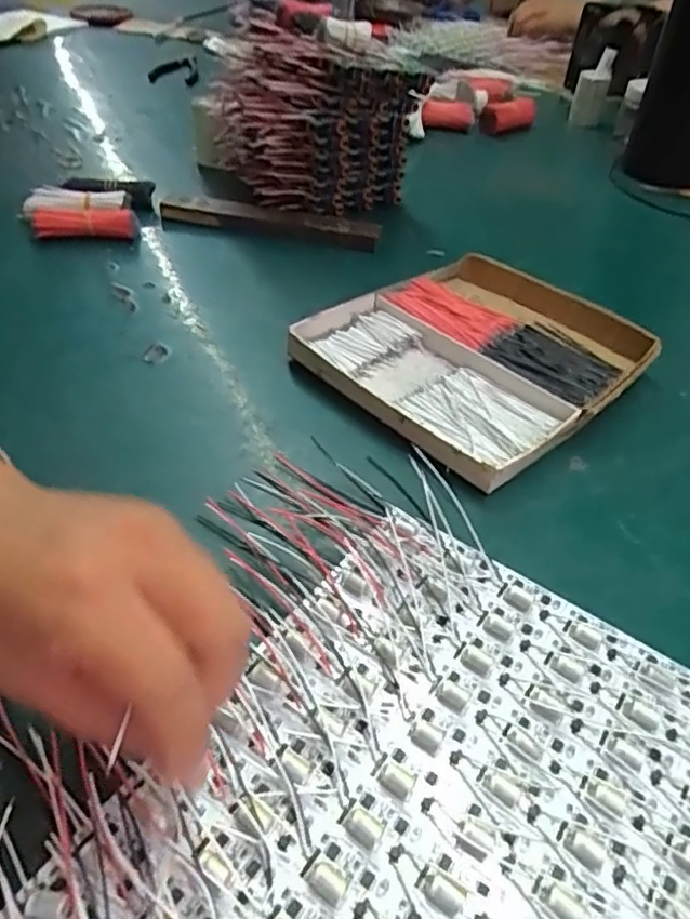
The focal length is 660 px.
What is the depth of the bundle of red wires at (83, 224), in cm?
59.5
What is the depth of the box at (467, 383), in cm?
48.4
